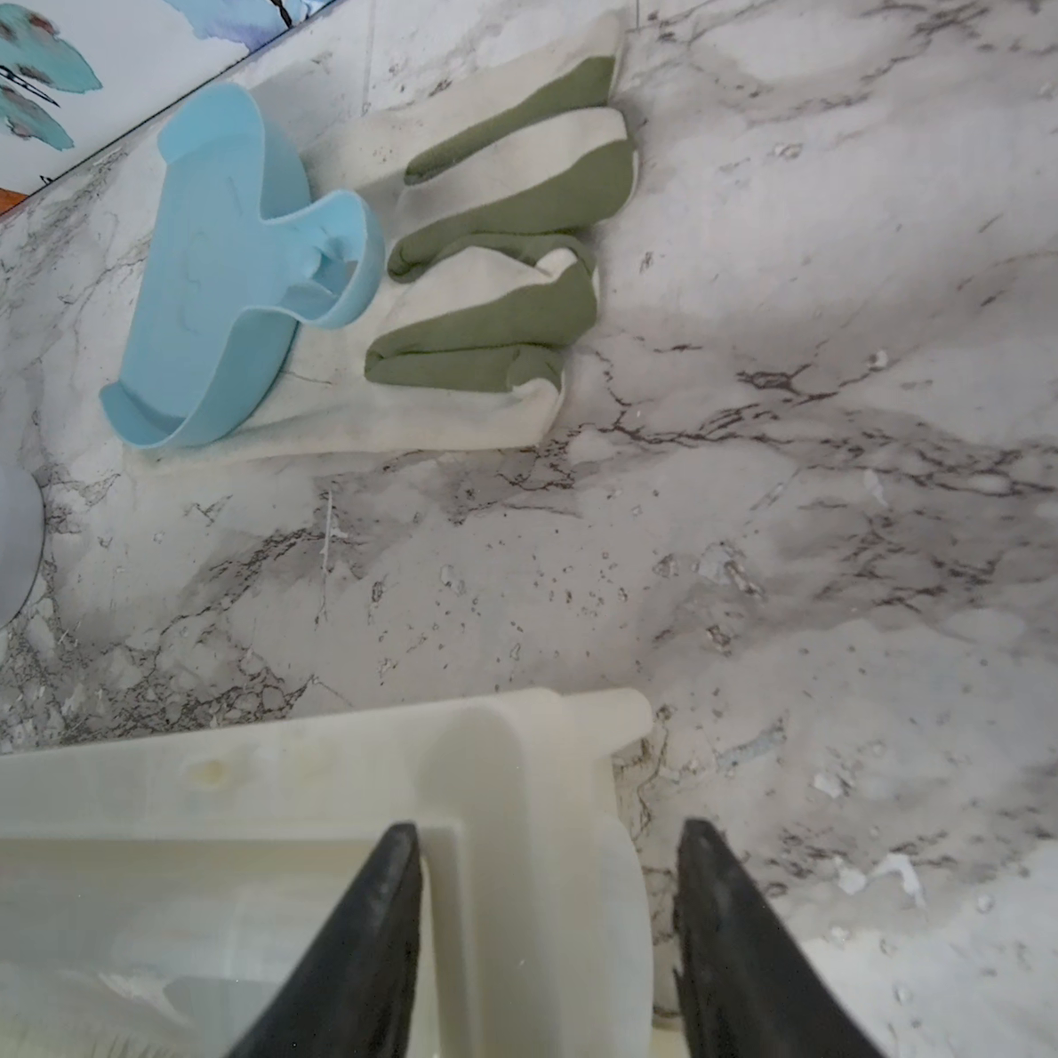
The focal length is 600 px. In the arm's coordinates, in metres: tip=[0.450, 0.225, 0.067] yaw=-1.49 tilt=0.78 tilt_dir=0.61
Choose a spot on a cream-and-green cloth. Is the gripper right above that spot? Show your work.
Cream-and-green cloth: pixel (487, 171)
Where the gripper would land: (539, 861)
Error right in the picture ~ -0.048 m
Error up in the picture ~ 0.174 m
Picture right, in the arm's axes = (cos(yaw), sin(yaw)) = (cos(-1.49), sin(-1.49)) = (0.081, -0.997)
Picture up, in the arm's axes = (-sin(yaw), cos(yaw)) = (0.997, 0.081)
Move = error right * picture right + error up * picture up = -0.048 * (0.081, -0.997) + 0.174 * (0.997, 0.081) = (0.170, 0.062) m
New position = tip + move = (0.450, 0.225) + (0.170, 0.062) = (0.620, 0.287) m
Length of the move = sqrt(0.170**2 + 0.062**2) = 0.181 m
Lined up (within 0.02 m)? 0.181 >= 0.02, so no
